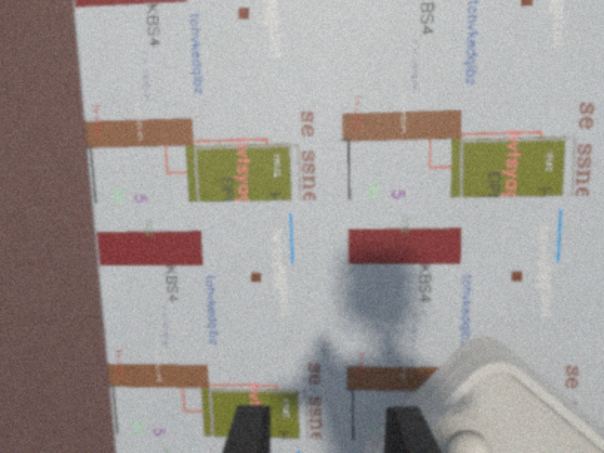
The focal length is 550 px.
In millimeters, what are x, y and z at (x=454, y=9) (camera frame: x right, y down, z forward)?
(93, -133, 332)

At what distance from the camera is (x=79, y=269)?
1313 mm

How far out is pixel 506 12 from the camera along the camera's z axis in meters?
0.330

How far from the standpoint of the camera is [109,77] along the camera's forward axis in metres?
0.358

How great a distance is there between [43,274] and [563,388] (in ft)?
4.049

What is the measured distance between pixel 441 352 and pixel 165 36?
278mm

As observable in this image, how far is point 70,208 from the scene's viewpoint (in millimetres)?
1282

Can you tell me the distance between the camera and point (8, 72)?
122.4 centimetres

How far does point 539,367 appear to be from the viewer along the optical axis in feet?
1.237

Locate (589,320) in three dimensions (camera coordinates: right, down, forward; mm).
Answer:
(189, 61, 367)

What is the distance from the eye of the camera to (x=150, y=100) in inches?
14.12

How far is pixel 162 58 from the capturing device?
352mm

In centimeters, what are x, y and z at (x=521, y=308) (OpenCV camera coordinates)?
(14.5, 5.4, 36.9)

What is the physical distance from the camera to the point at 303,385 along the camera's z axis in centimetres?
39.4
